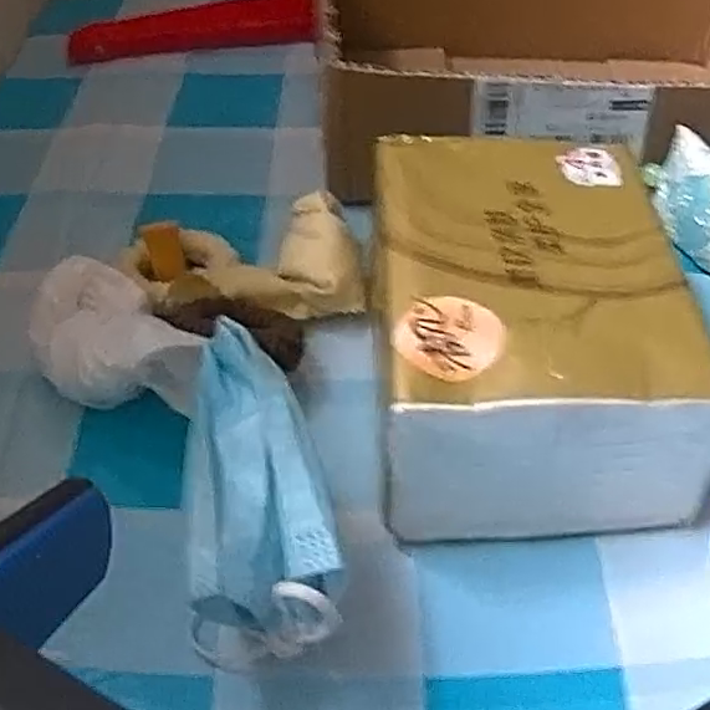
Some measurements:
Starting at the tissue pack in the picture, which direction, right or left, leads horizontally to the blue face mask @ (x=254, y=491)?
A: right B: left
B

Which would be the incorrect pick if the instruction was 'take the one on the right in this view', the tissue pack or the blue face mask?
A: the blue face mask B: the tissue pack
A

